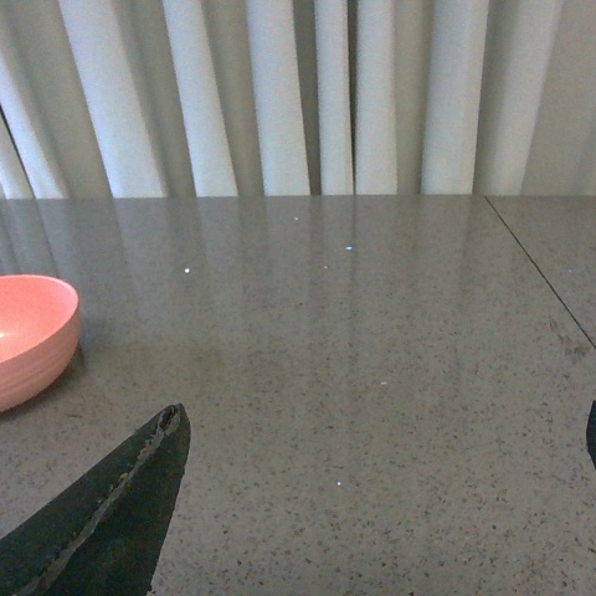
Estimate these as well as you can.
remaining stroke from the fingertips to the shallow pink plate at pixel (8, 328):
24.2 centimeters.
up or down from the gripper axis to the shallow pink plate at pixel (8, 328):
Down.
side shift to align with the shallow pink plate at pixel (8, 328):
Left by 26.0 centimeters.
